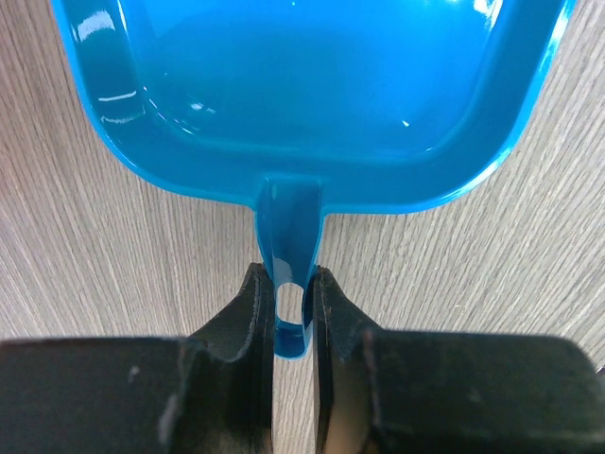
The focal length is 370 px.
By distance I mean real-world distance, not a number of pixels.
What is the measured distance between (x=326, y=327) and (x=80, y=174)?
5.52 inches

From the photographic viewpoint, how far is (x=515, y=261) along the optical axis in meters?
0.158

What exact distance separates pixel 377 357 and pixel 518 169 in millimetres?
127

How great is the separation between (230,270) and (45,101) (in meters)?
0.105

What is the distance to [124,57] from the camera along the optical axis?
112mm

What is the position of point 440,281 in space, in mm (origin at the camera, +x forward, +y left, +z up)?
(170, -63, -24)

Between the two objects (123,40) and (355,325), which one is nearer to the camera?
(355,325)

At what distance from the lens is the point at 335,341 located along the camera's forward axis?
0.239ft

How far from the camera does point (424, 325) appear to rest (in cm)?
18.9

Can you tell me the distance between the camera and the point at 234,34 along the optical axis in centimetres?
11.0

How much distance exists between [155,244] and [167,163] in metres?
0.082

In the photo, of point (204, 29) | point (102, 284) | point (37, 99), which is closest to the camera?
point (204, 29)

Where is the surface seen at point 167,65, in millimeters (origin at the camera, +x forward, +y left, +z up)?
(116, 43, 51)

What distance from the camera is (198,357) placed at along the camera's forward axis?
1.46 inches

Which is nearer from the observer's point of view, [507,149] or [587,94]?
[507,149]

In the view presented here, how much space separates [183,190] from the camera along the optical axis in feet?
0.356

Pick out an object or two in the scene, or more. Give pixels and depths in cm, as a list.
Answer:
- blue dustpan (312, 95): 11.6 cm

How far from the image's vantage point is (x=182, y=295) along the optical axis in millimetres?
202
